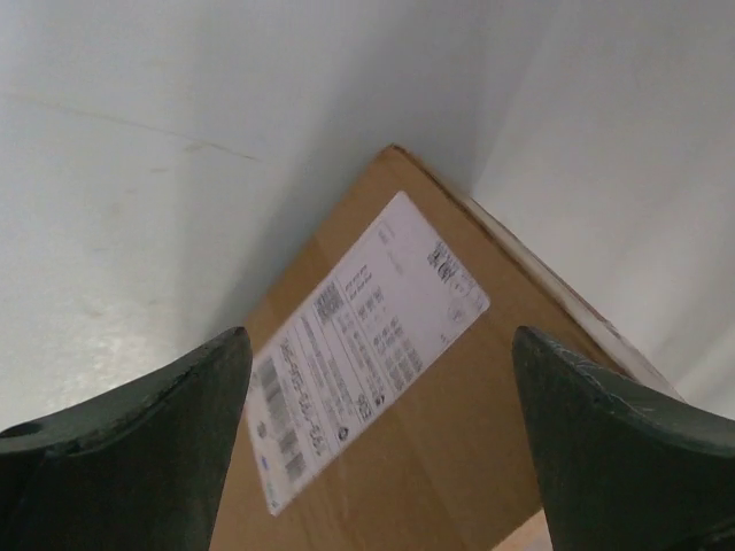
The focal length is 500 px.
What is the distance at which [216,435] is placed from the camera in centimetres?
12.0

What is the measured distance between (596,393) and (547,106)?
212mm

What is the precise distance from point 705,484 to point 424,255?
13.8 cm

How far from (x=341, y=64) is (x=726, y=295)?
389mm

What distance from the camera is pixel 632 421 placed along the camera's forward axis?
77 millimetres

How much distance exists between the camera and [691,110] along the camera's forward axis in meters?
0.290

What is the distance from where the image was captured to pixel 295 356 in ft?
0.726

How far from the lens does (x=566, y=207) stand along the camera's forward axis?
30.6 centimetres

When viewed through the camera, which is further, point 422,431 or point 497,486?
point 422,431

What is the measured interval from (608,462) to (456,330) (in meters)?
0.083

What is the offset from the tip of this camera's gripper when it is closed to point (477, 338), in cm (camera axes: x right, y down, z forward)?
(3.1, 0.2, 0.9)

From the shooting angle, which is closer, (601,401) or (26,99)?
(601,401)

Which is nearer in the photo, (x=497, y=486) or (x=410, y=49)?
(x=497, y=486)

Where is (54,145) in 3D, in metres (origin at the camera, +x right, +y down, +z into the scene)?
(-0.131, -0.055, 0.211)

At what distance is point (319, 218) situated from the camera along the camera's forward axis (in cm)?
26.4

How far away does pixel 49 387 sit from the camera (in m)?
0.279

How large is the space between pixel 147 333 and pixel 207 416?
7.16 inches

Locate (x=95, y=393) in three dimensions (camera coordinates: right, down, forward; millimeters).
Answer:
(-156, 68, 289)

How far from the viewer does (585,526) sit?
94 mm

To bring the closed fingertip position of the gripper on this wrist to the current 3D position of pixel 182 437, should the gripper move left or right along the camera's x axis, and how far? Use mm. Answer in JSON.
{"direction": "left", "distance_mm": 42}

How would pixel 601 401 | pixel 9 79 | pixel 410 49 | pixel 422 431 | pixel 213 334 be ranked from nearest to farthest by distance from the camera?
pixel 601 401
pixel 422 431
pixel 9 79
pixel 410 49
pixel 213 334

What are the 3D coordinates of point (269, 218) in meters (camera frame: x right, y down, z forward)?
(-0.050, -0.029, 0.256)

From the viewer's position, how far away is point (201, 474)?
0.111m

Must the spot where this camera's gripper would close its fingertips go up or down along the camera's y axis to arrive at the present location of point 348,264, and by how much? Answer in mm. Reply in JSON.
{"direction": "up", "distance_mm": 23}

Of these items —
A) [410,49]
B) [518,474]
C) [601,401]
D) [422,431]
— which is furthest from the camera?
[410,49]

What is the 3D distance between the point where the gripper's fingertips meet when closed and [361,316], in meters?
0.052

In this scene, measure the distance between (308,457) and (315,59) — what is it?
16.8 centimetres
